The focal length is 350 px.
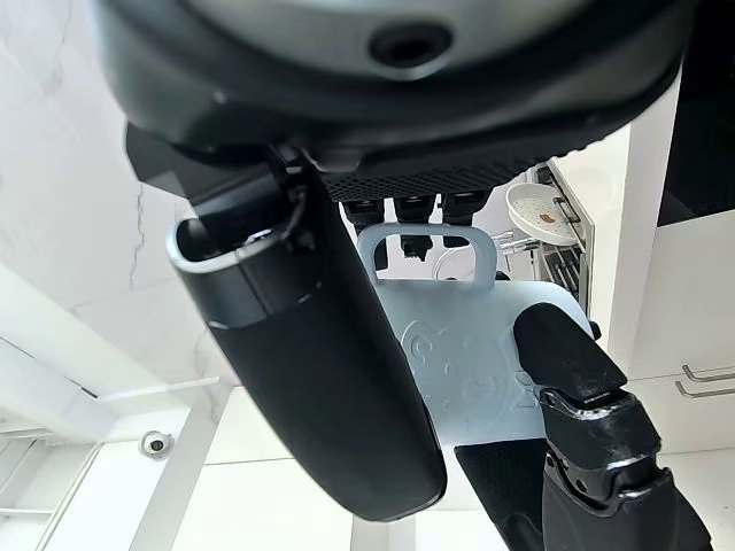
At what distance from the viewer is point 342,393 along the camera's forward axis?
0.08m

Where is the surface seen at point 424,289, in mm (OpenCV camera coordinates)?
(24, 1, 149)

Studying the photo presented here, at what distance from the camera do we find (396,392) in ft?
0.28

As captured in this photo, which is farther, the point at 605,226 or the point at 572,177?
the point at 572,177

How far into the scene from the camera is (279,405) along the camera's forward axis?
3.02 inches

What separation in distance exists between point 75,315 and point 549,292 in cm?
181.4

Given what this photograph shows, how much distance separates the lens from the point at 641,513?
0.362 ft

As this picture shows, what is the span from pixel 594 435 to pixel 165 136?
0.14 m

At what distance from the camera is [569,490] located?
13.0cm

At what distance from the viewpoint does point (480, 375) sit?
143 millimetres

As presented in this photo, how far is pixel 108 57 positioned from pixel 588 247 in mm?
630

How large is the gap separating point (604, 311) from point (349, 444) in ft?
1.98

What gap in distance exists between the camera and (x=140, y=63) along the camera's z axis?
0.04 metres

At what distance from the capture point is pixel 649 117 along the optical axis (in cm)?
33.9

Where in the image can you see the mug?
(482,367)

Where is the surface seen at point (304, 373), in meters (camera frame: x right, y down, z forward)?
(-0.013, 0.018, 0.074)

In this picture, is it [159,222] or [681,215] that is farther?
[159,222]

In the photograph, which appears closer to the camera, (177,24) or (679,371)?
(177,24)
